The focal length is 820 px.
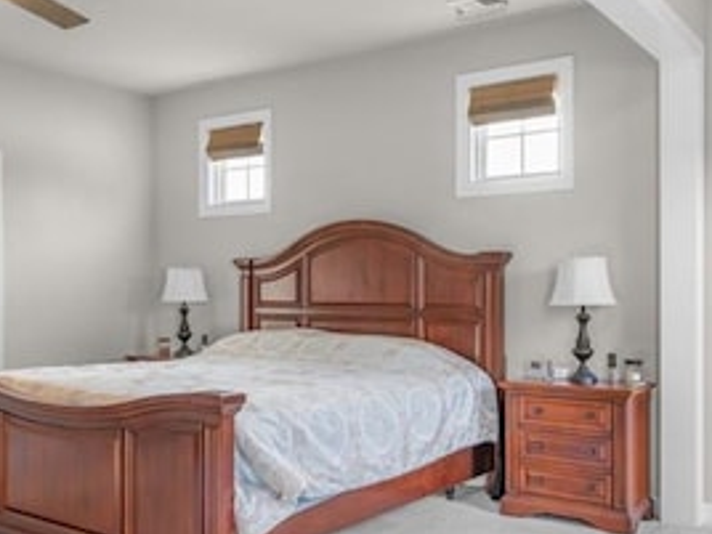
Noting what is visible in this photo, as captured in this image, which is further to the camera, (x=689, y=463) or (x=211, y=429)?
(x=689, y=463)

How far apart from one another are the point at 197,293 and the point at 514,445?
274 centimetres

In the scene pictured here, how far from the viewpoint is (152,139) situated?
6.75 metres

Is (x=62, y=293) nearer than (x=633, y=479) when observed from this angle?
No

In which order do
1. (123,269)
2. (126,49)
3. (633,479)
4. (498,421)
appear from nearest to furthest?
1. (633,479)
2. (498,421)
3. (126,49)
4. (123,269)

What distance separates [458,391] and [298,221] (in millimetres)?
1969

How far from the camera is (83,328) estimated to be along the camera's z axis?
6.28m

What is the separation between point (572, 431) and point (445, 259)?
1336 millimetres

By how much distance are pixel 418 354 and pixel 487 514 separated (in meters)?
0.95

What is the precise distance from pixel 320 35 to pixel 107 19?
1225 mm

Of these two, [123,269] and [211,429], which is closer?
[211,429]

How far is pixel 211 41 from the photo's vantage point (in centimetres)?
525

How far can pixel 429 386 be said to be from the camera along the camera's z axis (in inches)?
164

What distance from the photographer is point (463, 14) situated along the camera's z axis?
4677mm

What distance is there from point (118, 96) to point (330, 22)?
237 cm

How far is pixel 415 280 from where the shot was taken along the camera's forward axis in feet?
16.4

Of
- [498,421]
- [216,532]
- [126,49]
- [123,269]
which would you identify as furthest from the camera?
[123,269]

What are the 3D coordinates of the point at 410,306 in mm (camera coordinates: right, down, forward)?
(340, 247, 5006)

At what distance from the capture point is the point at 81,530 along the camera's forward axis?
11.0 ft

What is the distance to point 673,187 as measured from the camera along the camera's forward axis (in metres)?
4.05

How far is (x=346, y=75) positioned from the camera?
5552 millimetres

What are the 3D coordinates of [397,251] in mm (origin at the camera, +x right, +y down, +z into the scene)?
(263, -93, 5093)

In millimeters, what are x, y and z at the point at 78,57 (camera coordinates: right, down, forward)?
(-1835, -1389, 5692)
